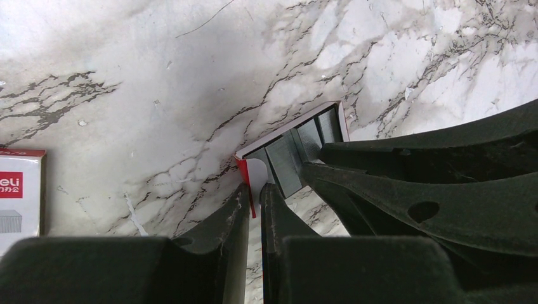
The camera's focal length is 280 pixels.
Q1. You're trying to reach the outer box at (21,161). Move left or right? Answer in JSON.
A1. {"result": "left"}

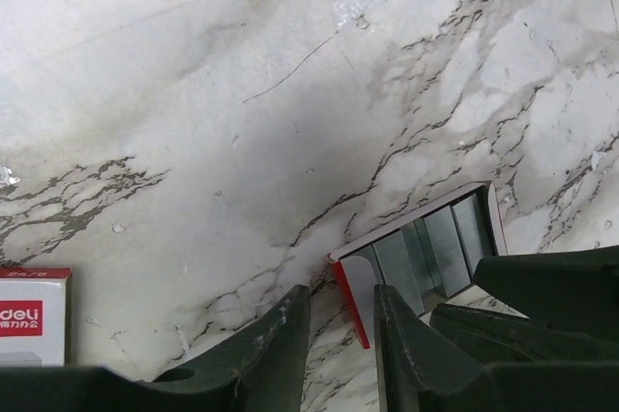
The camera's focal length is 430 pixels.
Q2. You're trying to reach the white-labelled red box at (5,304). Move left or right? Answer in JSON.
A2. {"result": "left"}

